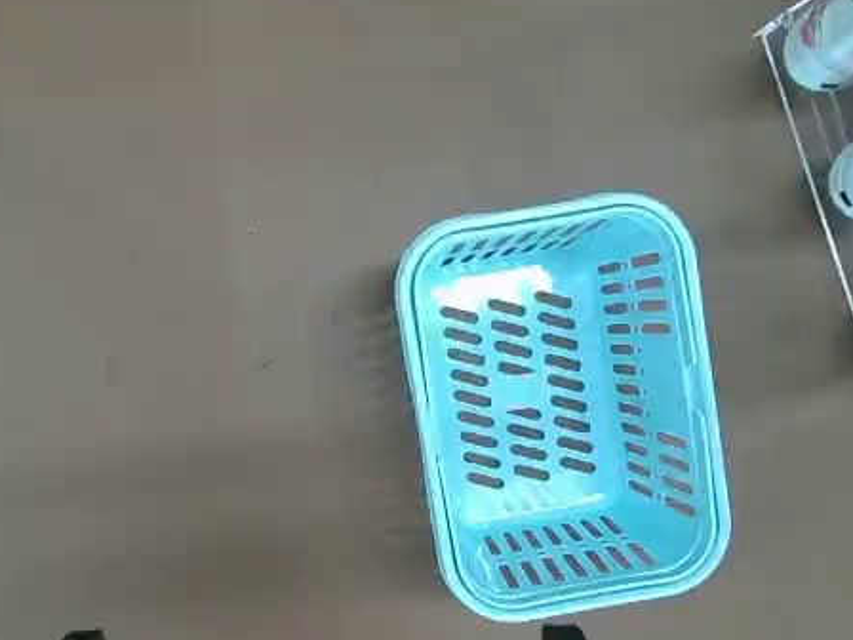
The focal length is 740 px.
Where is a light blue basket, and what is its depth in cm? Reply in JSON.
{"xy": [553, 319], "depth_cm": 63.4}
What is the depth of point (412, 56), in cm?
62.3
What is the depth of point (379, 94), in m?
0.62
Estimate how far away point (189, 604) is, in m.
0.65
